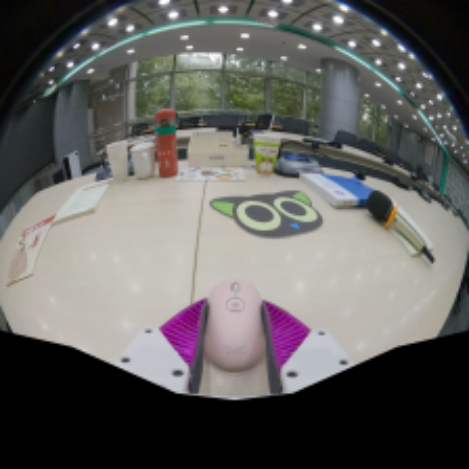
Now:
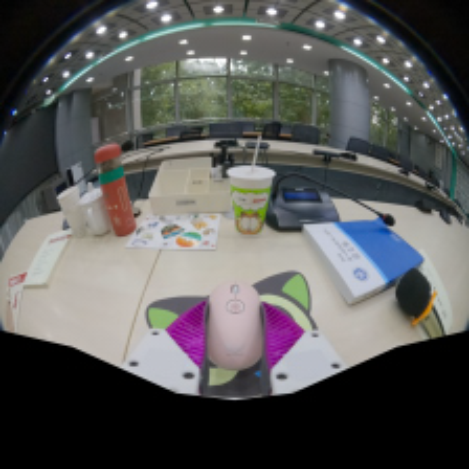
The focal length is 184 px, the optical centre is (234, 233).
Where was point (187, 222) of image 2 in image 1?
[219, 169]
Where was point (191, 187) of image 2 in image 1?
[219, 148]
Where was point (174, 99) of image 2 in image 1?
[170, 91]
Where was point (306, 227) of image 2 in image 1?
[302, 174]
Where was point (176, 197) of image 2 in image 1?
[209, 154]
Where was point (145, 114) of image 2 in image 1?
[138, 105]
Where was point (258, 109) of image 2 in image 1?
[248, 103]
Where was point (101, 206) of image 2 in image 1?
[151, 154]
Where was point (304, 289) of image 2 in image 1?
[306, 198]
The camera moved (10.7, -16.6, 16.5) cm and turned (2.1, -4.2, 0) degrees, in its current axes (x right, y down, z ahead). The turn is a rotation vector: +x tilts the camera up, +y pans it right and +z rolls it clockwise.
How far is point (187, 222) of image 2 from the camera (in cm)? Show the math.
In image 1: (219, 169)
Lens distortion: small
Without the rotation = (219, 169) rotated by (-2.1, 4.2, 0) degrees = (233, 177)
Disparity in x = 233 - 187 = 46 px
Pixels from centre = 233 - 234 = -1 px
Depth = (focal length × move right - pixels from centre × move ahead) / disparity = (184 × 10.7 - (-1) × 16.5) / 46 = (1968.8 - (-16.5)) / 46 = 1985.3 / 46 = 43.2 cm
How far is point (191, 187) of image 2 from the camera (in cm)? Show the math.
In image 1: (219, 148)
Lens distortion: too large to triangulate
Depth by eye ≈ 47.1 cm
